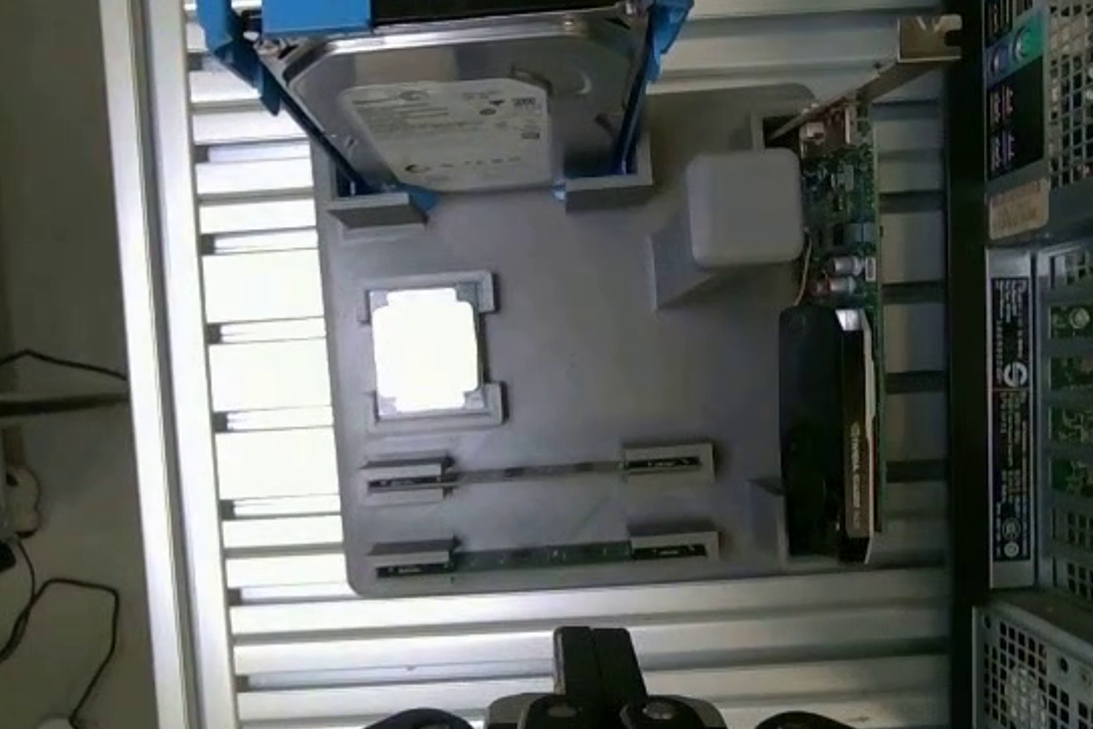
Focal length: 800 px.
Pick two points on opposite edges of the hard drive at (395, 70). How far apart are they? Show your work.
True size ≈ 11.0 cm
Endpoints: (246, 74), (654, 65)
Apparent size = √((654 − 246)² + (74 − 65)²) = 408 px
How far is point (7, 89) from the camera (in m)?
1.19
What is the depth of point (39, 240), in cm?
120.3
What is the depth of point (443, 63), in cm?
20.6
